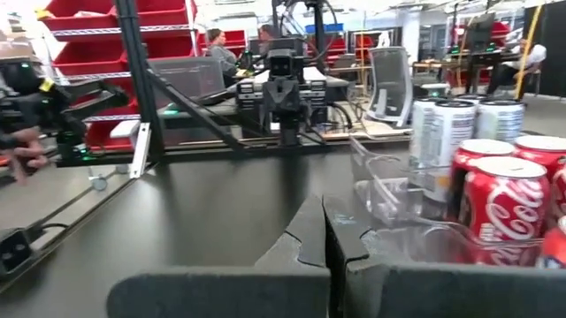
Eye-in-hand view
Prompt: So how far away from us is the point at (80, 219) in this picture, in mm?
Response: roughly 489mm

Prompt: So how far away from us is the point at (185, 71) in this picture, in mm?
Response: roughly 1884mm

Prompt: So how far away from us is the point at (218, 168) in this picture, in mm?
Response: roughly 700mm

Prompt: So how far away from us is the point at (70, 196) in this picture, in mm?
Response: roughly 593mm

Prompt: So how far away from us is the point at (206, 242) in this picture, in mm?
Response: roughly 407mm

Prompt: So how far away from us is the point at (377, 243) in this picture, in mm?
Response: roughly 69mm

